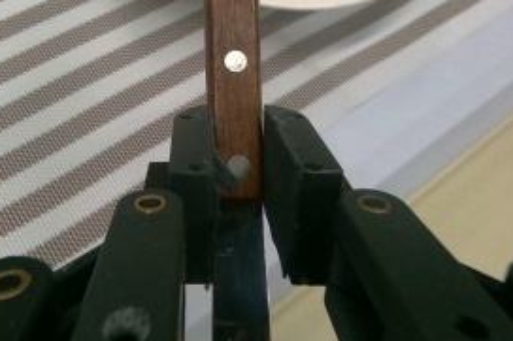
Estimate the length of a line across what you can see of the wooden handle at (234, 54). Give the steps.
True span: about 1.3 cm
Opposite edges: (207, 56), (260, 54)
Span in pixels = sqrt((260 - 207)^2 + (56 - 54)^2) = 53 px
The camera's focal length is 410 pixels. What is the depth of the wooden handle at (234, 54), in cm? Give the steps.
Distance = focal length * true span / span in pixels = 410 * 1.3 / 53 = 10.1 cm
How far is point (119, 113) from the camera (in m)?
0.202
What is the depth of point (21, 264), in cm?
6.2
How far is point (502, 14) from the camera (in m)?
0.262
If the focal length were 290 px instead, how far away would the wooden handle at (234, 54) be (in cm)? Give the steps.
Distance = focal length * true span / span in pixels = 290 * 1.3 / 53 = 7.1 cm
